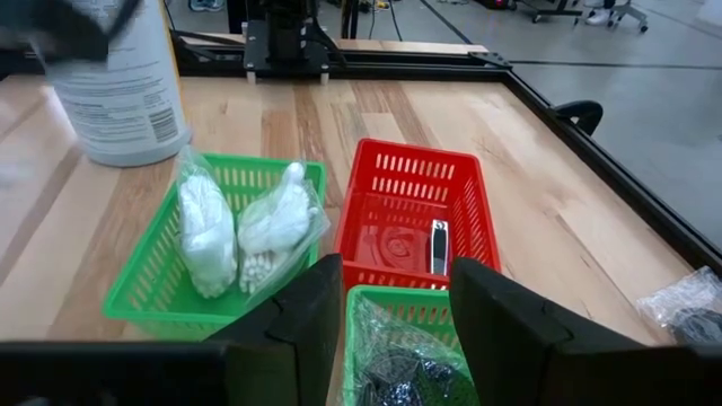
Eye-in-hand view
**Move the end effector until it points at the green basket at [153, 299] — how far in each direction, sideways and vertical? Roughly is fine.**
left: 15 centimeters, down: 9 centimeters

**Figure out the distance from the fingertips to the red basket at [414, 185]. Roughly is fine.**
26 centimeters

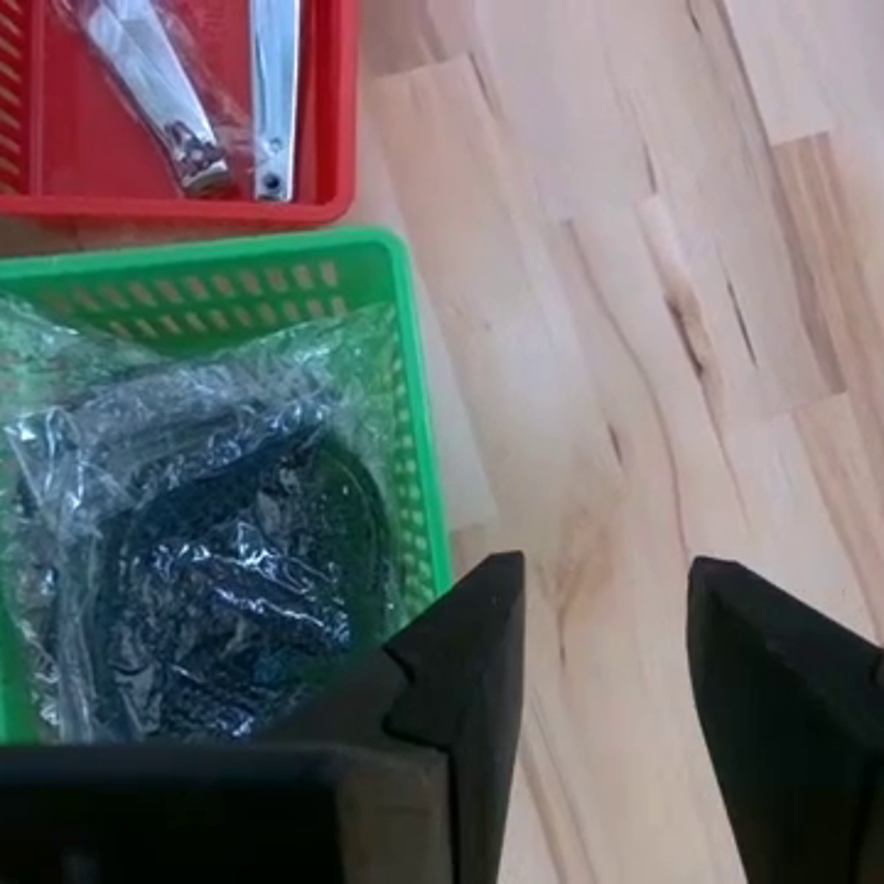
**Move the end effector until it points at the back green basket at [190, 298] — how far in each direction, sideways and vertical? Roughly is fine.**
left: 10 centimeters, up: 2 centimeters

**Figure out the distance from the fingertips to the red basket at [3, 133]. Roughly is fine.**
23 centimeters

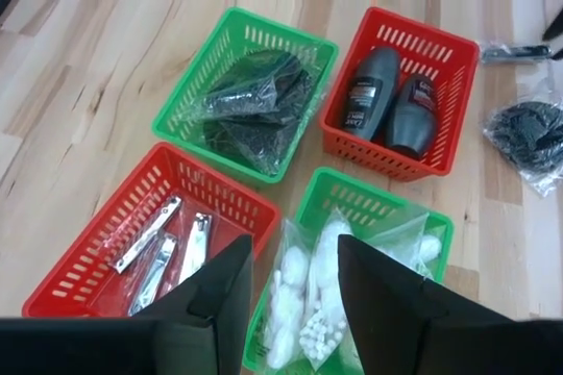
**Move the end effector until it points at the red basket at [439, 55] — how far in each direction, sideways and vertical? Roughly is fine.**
right: 16 centimeters, up: 7 centimeters

